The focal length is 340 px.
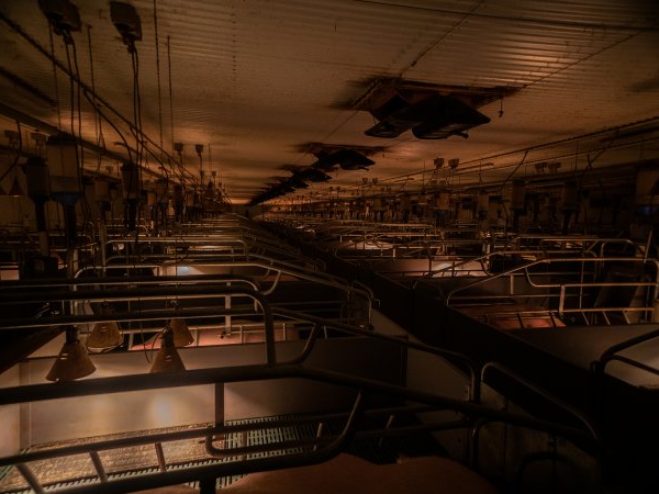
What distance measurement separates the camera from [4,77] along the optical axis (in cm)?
280

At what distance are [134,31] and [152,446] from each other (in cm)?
317

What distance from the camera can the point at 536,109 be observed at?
3.64 m

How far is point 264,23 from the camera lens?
2.01m

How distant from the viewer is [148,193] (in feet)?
19.9

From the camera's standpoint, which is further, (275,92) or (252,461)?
(275,92)

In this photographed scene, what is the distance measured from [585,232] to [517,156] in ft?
5.94

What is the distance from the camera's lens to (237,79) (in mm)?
2860

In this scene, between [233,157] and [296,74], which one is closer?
[296,74]

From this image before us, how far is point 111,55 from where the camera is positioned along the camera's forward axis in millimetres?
2425

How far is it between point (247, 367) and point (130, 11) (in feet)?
6.53

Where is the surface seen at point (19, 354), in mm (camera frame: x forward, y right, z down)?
(2755, -2577, 887)

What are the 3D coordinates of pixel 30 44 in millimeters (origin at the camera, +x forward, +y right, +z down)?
(2255, -2034, -1377)

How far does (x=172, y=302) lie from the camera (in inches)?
183

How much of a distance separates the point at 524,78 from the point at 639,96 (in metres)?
1.34

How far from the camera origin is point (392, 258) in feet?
20.0

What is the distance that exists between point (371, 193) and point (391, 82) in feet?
43.2

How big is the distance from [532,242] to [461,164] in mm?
3189

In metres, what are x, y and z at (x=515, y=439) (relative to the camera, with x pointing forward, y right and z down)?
(2.14, 1.15, 1.20)

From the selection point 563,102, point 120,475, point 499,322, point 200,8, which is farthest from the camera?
point 499,322

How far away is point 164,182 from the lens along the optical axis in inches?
214

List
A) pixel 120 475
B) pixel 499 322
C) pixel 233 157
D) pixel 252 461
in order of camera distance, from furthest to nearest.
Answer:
pixel 233 157 → pixel 499 322 → pixel 120 475 → pixel 252 461

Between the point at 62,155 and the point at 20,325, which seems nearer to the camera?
the point at 20,325
